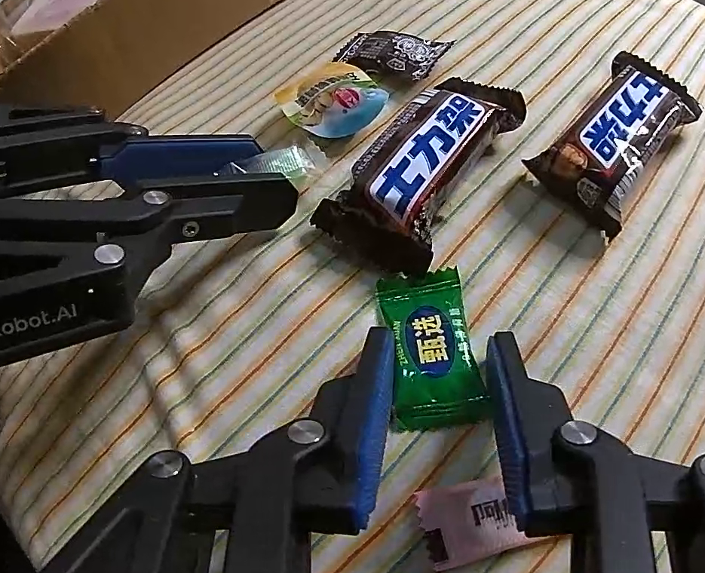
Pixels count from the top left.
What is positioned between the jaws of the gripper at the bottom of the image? A green wrapped candy is positioned between the jaws.
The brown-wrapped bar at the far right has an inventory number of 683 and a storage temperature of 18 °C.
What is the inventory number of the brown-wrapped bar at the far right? Inventory number 683
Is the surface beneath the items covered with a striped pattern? Yes, the surface beneath the items has a striped pattern.
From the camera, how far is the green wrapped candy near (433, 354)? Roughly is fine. I'd estimate 122 mm.
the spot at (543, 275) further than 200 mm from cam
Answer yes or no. no
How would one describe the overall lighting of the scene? Moderately bright, with soft shadows
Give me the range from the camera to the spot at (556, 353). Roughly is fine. 121 mm from the camera.
